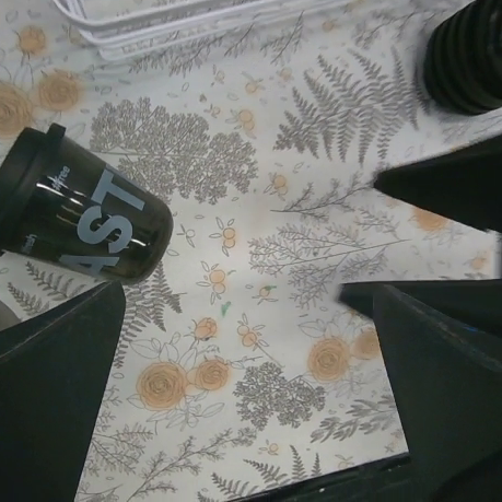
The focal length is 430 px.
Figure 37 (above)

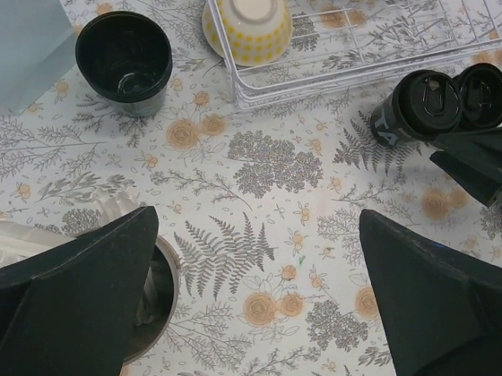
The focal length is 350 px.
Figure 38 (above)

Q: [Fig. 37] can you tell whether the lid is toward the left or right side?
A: Left
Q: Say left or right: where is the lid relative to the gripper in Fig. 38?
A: Right
